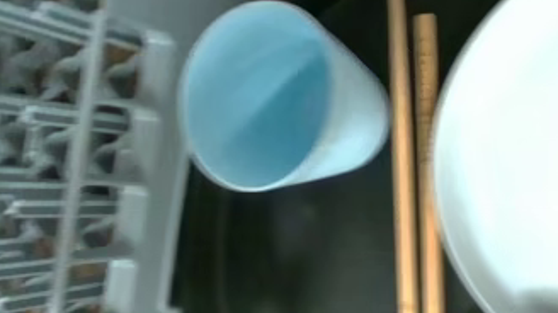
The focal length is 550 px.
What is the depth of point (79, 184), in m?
0.263
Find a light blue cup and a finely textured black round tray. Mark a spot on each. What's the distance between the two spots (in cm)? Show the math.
Light blue cup: at (284, 102), depth ≈ 27.5 cm
Finely textured black round tray: at (284, 259), depth ≈ 31.5 cm
Gap across the image ≈ 8.4 cm
Depth gap = 31.5 - 27.5 = 4.0 cm
Straight-line distance = √(gap across the image² + depth gap²) = √(8.4² + 4.0²) = 9.3 cm
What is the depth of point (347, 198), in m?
0.297
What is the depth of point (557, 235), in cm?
24.4
